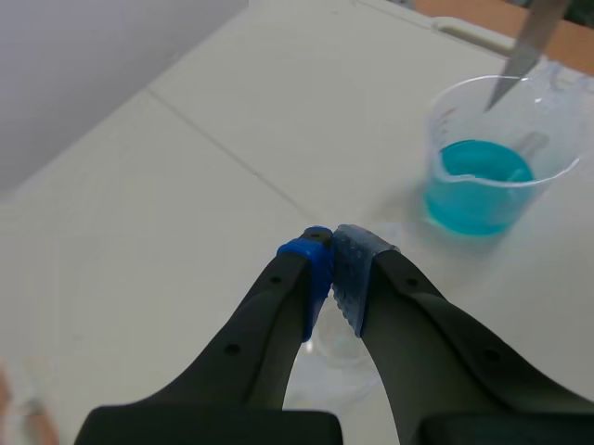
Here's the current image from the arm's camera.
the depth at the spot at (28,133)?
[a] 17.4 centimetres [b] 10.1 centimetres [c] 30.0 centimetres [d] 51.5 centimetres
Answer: [d]
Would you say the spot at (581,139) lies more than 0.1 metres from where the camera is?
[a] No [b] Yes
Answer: [b]
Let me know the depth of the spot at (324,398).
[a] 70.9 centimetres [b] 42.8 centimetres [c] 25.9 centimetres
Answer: [c]
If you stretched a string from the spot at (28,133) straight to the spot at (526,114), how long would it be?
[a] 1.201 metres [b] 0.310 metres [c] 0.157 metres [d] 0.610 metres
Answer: [d]
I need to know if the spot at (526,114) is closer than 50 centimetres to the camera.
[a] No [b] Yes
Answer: [b]
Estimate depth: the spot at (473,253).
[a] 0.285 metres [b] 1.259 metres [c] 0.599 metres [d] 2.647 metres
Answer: [a]
